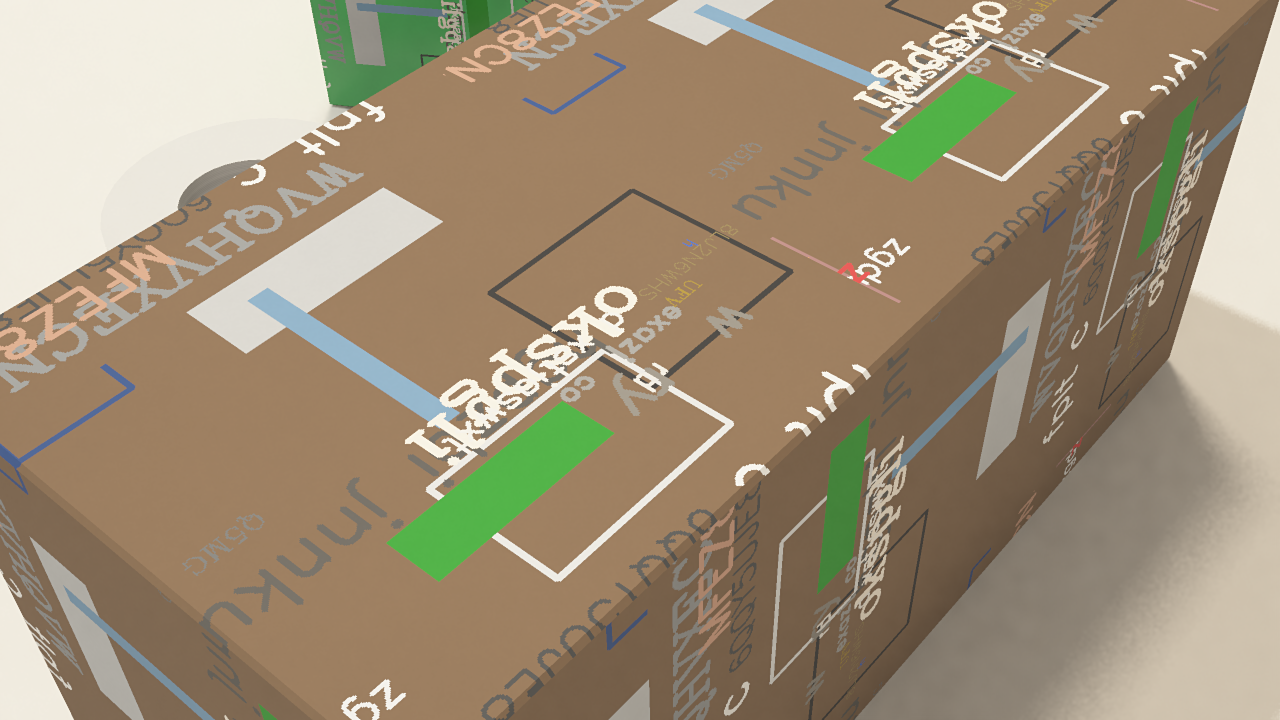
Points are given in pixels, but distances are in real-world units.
Prompt: Please compute the straight-line distance between the spot at pixel x=122, y=610 and the spot at pixel x=1131, y=30.
Response: Around 19 cm.

Prompt: What distance separates the spot at pixel x=122, y=610 from the camera?
Response: Around 20 cm.

Prompt: Check if the spot at pixel x=606, y=441 is closer to camera than the spot at pixel x=1216, y=497.
Response: Yes.

Prompt: Does the spot at pixel x=834, y=404 lie beyond 10 cm of the camera?
Response: Yes.

Prompt: Distance from camera: which is greater, the spot at pixel x=1131, y=30 or the spot at pixel x=367, y=325?
Response: The spot at pixel x=1131, y=30.

Prompt: What's the 3D distance the spot at pixel x=1216, y=497 to the spot at pixel x=629, y=365?
Response: Around 17 cm.

